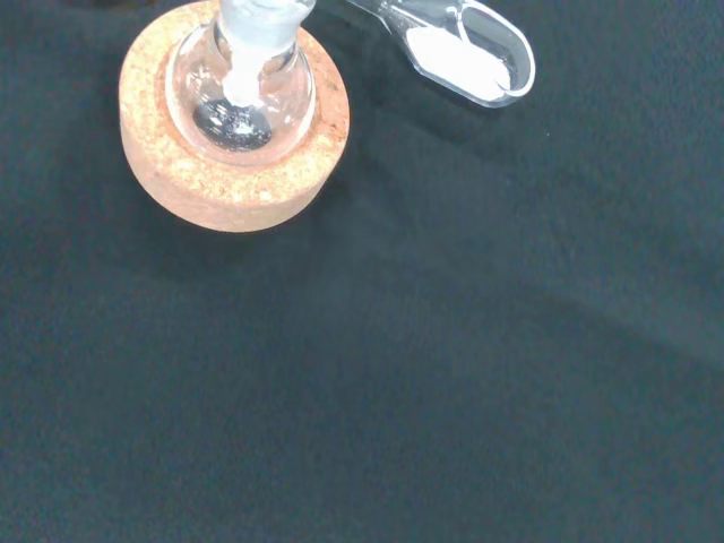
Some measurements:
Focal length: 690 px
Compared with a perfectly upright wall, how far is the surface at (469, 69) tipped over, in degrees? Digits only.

69

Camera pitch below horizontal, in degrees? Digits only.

66

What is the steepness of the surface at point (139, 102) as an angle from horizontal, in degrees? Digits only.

15

